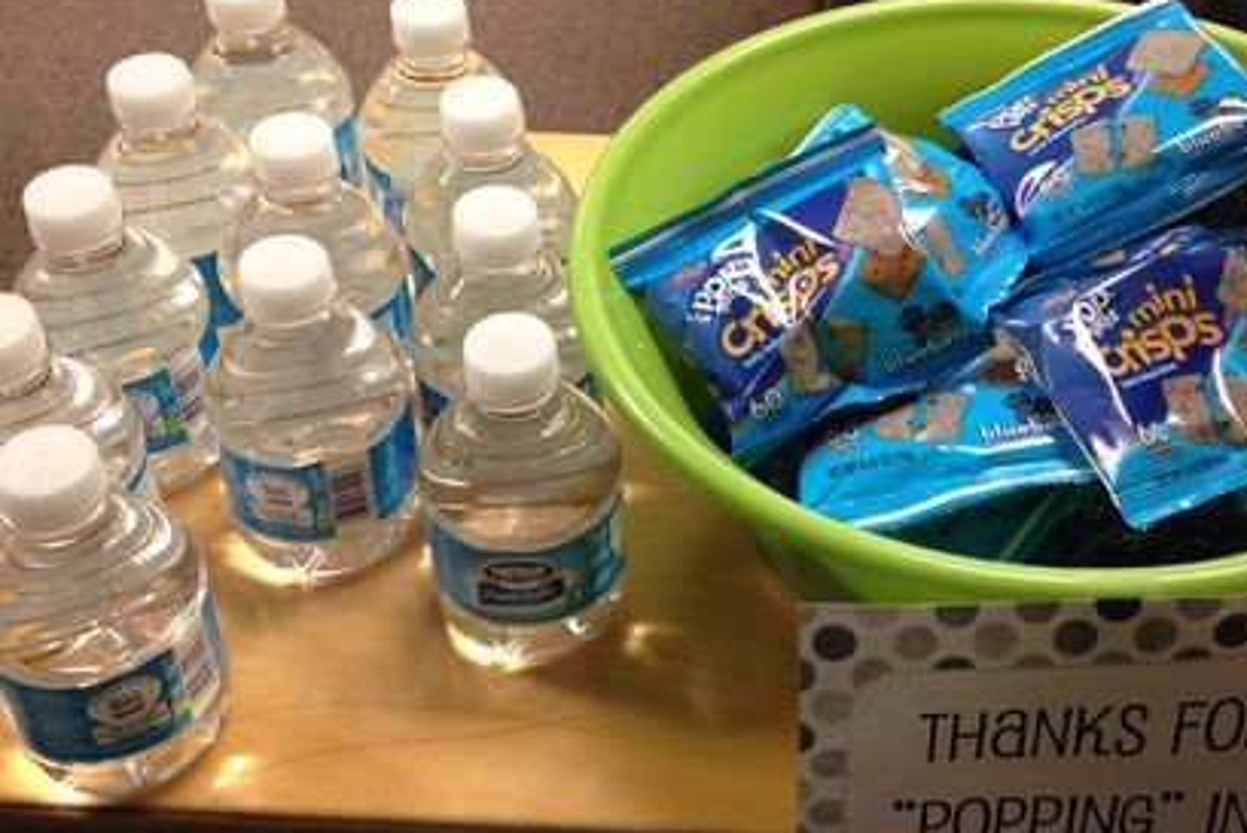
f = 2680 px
| range the polka dot border sign at pixel x=1080, y=645 to the snack package at pixel x=1193, y=373 | 125 millimeters. |
| camera-to-white bottle cap at pixel x=71, y=212 distance | 830 millimeters. |
| depth reading for the snack package at pixel x=1193, y=373 | 826 millimeters. |
| point x=150, y=340 rearward offset from the printed sign at pixel x=1086, y=752 | 135 millimeters. |
| point x=1150, y=654 z-depth | 739 millimeters. |
| greater camera distance (the polka dot border sign at pixel x=1080, y=645, point x=385, y=132) | Point x=385, y=132. |
| measured distance point x=150, y=340 to point x=19, y=498 | 149 millimeters. |
